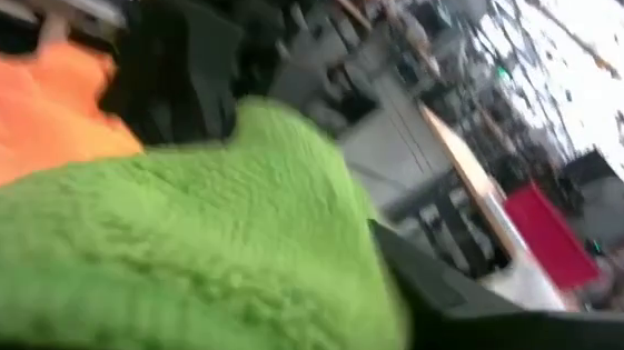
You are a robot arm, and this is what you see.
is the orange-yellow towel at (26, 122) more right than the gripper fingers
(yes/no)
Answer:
no
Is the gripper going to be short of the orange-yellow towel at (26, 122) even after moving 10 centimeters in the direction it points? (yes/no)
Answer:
yes
